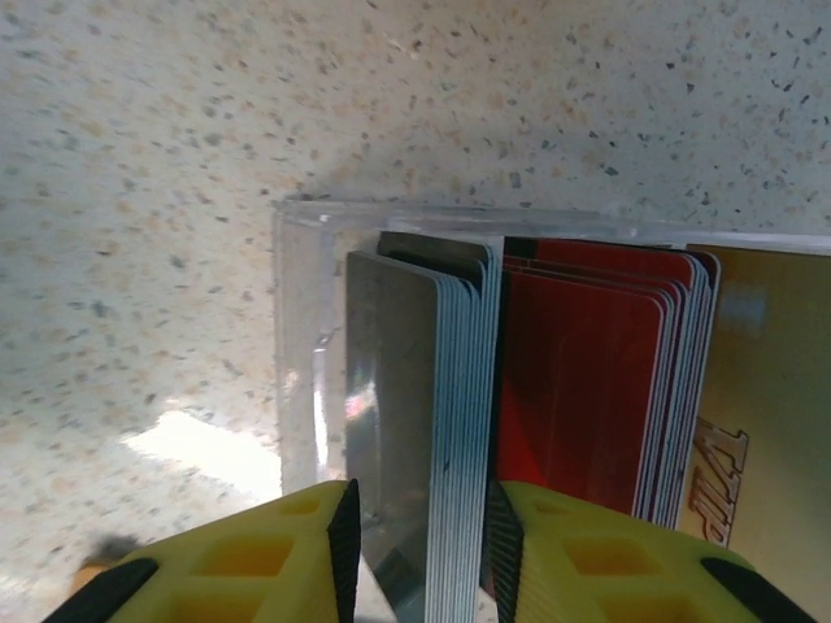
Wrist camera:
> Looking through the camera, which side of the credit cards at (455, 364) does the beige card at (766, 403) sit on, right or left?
Right.
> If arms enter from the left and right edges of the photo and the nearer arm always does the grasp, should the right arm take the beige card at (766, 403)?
Yes.
